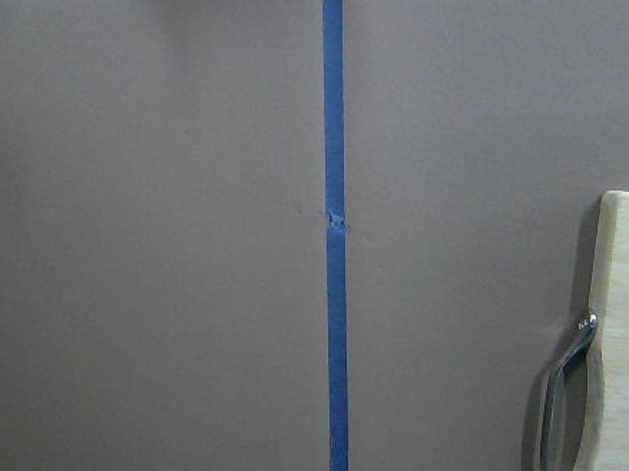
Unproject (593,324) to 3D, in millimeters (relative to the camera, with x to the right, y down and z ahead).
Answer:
(142, 45, 348)

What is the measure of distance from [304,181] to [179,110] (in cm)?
7.4

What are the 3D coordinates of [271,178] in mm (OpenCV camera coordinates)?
(-23, -30, 348)

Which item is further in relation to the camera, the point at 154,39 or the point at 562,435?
the point at 562,435

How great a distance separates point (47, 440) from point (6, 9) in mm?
229

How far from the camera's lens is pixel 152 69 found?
34.2 cm

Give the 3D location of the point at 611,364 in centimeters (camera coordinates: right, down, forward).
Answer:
(15.1, 6.6, 34.7)

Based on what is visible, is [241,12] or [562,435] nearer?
[241,12]

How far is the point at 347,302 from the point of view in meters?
0.355

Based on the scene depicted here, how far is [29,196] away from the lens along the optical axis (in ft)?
1.129

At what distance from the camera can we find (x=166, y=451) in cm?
35.7

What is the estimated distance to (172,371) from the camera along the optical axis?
354 mm

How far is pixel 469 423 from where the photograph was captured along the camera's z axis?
1.188ft

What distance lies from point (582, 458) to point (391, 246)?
0.490 ft

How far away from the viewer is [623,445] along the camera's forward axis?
1.147 ft

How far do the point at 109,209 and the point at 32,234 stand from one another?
0.043 m

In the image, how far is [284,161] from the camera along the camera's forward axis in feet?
1.141

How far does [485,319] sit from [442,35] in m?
0.151

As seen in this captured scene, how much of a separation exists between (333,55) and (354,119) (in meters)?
0.035

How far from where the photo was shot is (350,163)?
349mm

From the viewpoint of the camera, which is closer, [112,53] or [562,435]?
[112,53]
